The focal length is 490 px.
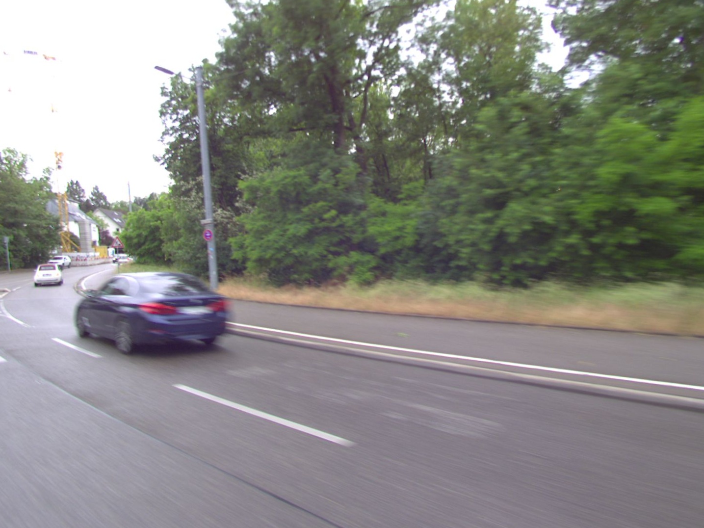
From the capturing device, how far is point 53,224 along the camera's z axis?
210 feet

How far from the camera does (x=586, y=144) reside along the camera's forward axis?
532 inches

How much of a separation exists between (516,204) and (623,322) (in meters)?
5.22

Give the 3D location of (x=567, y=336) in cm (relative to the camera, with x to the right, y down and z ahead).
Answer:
(365, 120, 862)

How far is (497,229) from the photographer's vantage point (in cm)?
1323

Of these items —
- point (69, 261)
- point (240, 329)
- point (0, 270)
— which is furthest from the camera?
point (69, 261)

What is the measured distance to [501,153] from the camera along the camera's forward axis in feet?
46.6

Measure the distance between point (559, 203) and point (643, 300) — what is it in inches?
155

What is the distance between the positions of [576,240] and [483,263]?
263cm

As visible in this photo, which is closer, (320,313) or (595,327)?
(595,327)

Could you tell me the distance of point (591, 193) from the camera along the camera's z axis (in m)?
12.3

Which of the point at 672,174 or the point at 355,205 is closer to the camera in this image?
the point at 672,174

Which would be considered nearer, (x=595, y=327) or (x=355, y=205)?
(x=595, y=327)

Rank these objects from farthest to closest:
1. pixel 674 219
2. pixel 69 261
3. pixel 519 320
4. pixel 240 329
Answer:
pixel 69 261 → pixel 674 219 → pixel 519 320 → pixel 240 329

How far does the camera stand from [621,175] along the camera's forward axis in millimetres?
11595

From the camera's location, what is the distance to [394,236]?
19.3 meters

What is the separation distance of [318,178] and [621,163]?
10855mm

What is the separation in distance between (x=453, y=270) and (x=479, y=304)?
271 inches

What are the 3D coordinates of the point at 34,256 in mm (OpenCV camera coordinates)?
(-41580, -939, 61296)

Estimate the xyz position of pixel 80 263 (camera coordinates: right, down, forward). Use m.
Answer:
(-39.85, -0.05, 69.25)

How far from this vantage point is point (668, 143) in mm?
13681

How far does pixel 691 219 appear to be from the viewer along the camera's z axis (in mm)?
12404

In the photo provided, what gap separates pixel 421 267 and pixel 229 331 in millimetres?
11817
